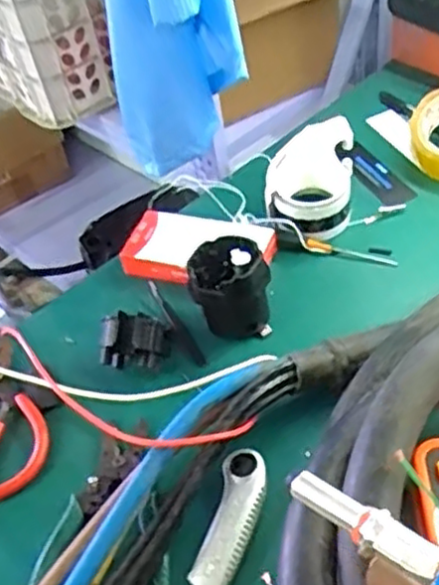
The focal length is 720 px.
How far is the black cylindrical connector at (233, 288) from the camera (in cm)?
68.2
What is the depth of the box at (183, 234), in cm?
76.4
